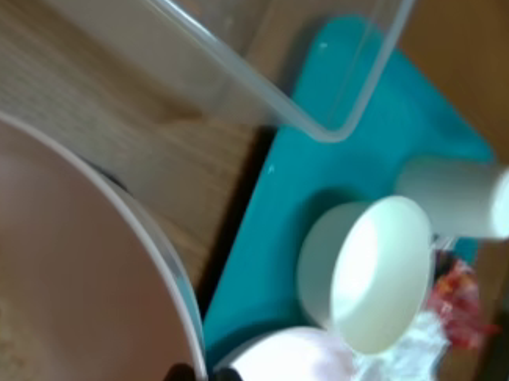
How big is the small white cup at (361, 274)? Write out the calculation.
True size ≈ 11.4 cm
Opposite edges: (324, 327), (412, 203)
Size in pixels = √((412 − 324)² + (327 − 203)²) = 152 px
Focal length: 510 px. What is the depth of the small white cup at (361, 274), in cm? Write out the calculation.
Depth = focal length × true size / size in pixels = 510 × 11.4 / 152 = 38.2 cm
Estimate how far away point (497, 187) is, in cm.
38.0
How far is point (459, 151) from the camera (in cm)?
48.7
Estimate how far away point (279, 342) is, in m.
0.362
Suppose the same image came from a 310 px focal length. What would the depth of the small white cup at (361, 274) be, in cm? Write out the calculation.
Depth = focal length × true size / size in pixels = 310 × 11.4 / 152 = 23.2 cm
